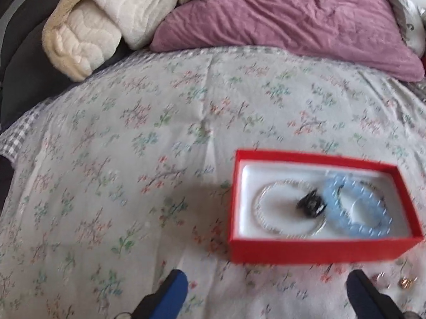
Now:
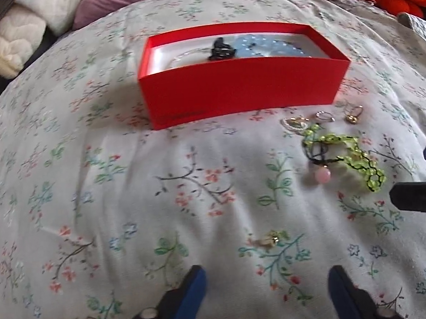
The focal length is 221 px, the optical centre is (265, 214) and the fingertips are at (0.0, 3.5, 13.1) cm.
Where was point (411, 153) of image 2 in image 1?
out of view
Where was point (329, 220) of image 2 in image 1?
out of view
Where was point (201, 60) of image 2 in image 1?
[289, 204]
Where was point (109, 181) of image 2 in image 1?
[187, 312]
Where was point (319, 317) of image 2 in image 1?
out of view
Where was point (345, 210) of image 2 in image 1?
out of view
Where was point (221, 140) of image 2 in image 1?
[293, 304]
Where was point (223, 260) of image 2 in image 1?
out of view
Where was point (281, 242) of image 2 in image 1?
out of view
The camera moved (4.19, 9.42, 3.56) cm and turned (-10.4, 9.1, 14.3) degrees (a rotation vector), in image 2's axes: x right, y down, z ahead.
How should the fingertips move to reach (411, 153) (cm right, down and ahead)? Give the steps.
Match in image 1: out of view, so can't triangulate
Estimated depth: about 18.3 cm
Right of the camera: about 14.9 cm
Down from the camera: about -6.2 cm
From the fingertips = (right, down, depth) - fingertips = (14.9, -6.2, 18.3) - (0.0, 3.5, 13.1) = (14.9, -9.7, 5.2) cm
Between the fingers? no
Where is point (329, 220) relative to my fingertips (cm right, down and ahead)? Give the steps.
Match in image 1: out of view, so can't triangulate
Estimated depth: about 14.9 cm
Right of the camera: about 4.5 cm
Down from the camera: about 0.5 cm
From the fingertips = (right, down, depth) - fingertips = (4.5, 0.5, 14.9) - (0.0, 3.5, 13.1) = (4.5, -3.0, 1.8) cm
Between the fingers? no
